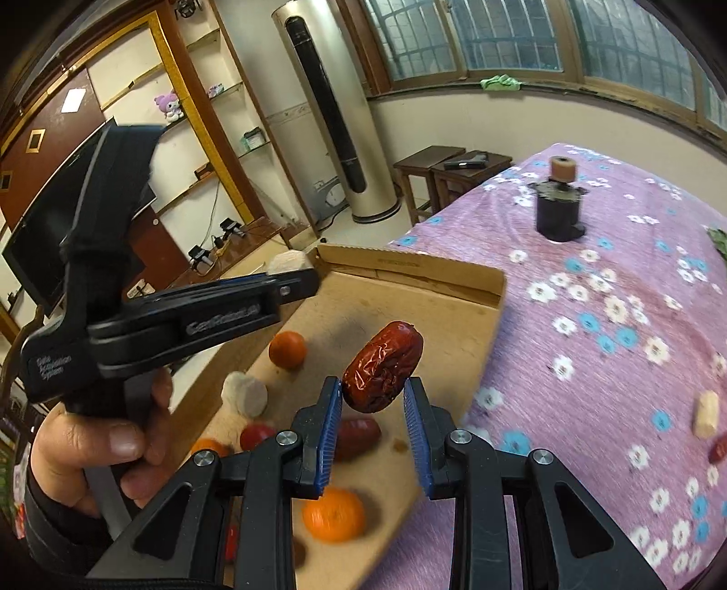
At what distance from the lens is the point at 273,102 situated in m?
1.397

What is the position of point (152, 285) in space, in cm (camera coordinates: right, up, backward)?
(-153.8, 19.4, -153.2)

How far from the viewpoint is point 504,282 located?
19.4cm

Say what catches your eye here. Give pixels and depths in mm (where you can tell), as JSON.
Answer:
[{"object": "wrinkled red date", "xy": [383, 366], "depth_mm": 119}, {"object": "pale cane chunk", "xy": [246, 393], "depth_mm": 197}, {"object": "purple flowered cloth", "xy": [614, 345]}, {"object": "small red fruit", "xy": [257, 436]}]

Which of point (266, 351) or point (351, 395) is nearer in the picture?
point (351, 395)

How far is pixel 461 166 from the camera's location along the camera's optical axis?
112.5 centimetres

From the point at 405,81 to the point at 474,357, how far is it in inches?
76.86

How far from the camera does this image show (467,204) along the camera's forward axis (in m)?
0.347

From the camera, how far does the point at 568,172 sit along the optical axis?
216 millimetres

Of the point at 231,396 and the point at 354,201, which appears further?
the point at 354,201

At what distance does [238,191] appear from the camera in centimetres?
158.5

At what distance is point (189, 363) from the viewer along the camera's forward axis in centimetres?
148.3

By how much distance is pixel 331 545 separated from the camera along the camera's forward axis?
0.130 metres

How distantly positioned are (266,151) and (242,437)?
1929mm

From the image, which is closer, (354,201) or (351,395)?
(351,395)

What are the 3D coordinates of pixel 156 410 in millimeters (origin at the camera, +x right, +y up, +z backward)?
(-105, -48, -102)

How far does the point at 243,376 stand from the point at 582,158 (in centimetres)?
67.3

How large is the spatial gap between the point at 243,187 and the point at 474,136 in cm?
145.6
